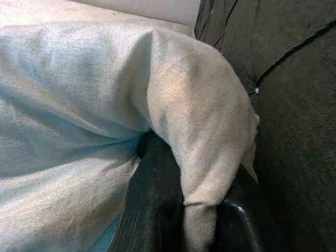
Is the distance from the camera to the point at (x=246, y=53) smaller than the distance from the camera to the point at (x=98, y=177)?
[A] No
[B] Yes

A

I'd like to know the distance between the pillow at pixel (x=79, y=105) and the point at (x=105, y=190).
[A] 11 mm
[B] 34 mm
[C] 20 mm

B

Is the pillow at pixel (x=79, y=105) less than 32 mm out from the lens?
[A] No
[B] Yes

A

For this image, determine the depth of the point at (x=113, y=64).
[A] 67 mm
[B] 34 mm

A

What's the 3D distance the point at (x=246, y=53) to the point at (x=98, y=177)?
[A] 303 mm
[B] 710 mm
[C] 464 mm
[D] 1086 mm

A

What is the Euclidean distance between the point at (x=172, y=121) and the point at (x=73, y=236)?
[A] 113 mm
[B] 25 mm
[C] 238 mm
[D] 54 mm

D

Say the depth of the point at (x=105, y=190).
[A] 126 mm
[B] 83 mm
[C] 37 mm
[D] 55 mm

B

